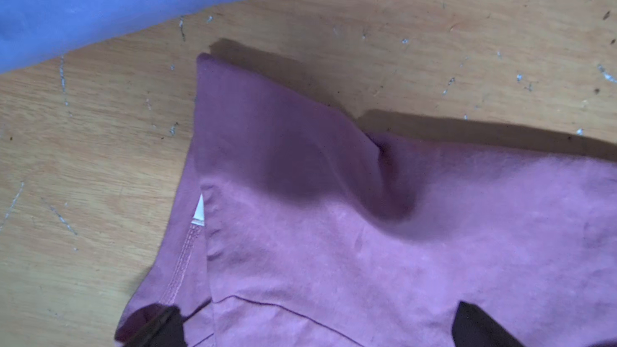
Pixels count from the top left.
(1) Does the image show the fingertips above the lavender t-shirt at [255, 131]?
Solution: no
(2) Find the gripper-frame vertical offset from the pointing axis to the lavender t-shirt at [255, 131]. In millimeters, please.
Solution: up: 28 mm
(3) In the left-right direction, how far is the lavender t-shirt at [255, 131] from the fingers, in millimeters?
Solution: left: 32 mm
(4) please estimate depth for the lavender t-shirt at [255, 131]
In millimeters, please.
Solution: approx. 159 mm
